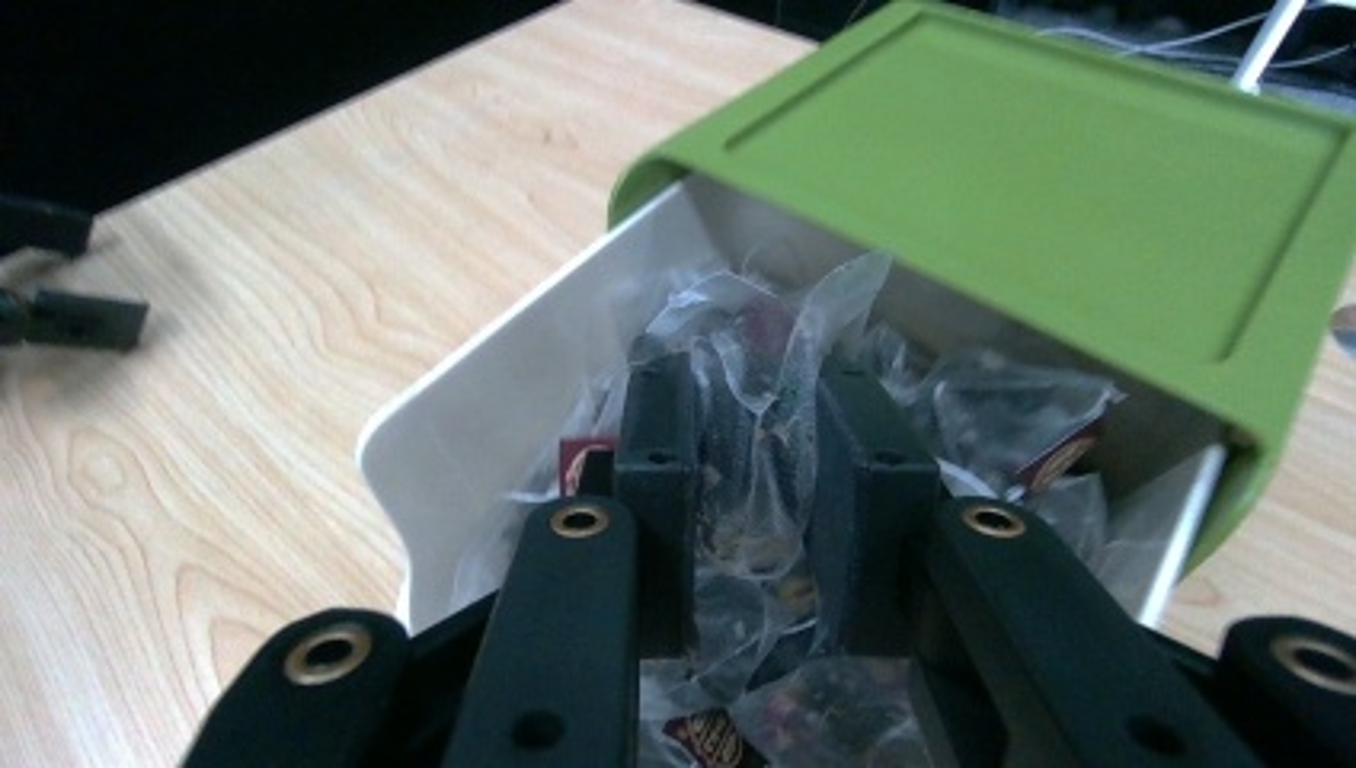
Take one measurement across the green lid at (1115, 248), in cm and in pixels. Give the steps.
Real size ≈ 14.1 cm
Opposite edges: (800, 64), (1311, 362)
Size in the image = √((1311 − 800)² + (362 − 64)²) = 592 px
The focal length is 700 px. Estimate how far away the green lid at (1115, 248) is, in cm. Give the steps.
Distance = focal length × real size ÷ size in the image = 700 × 14.1 ÷ 592 = 16.7 cm
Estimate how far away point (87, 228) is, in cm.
35.9
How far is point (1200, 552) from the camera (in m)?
0.119
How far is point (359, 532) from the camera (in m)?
0.253
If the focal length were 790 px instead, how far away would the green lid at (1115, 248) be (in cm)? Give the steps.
Distance = focal length × real size ÷ size in the image = 790 × 14.1 ÷ 592 = 18.8 cm
